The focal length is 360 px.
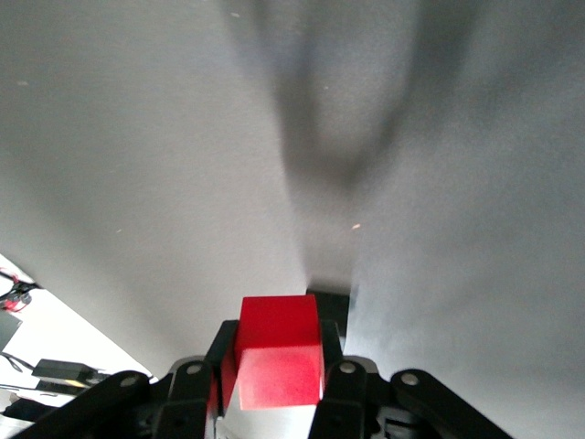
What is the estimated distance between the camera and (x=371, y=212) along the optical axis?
0.643ft

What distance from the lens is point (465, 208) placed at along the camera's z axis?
182mm

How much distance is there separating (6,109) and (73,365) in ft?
1.96

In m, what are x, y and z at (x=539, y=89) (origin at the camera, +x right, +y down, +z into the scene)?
(0.091, -0.049, 0.131)

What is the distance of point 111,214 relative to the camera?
238 millimetres

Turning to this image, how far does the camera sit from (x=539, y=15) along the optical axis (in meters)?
0.11

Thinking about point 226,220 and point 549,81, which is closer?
point 549,81

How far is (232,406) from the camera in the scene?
65.6 cm

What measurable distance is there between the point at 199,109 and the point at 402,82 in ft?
0.29

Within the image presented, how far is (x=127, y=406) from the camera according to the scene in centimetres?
10.2

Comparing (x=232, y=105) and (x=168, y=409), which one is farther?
(x=232, y=105)

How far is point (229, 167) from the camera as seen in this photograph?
18.8 centimetres

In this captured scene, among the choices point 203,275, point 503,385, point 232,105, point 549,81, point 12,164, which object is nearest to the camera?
point 549,81

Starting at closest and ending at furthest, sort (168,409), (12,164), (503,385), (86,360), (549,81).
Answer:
(168,409) → (549,81) → (12,164) → (503,385) → (86,360)

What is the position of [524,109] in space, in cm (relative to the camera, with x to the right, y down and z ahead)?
(9.0, -4.4, 13.7)

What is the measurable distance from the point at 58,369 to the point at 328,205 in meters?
0.68

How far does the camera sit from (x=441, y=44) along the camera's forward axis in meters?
0.12

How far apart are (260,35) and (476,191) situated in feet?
0.40

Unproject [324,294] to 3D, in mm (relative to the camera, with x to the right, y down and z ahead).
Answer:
(23, 57, 272)

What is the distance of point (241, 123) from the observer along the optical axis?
16.5cm

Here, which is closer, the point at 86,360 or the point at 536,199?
the point at 536,199

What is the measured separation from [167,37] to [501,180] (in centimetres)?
15.9
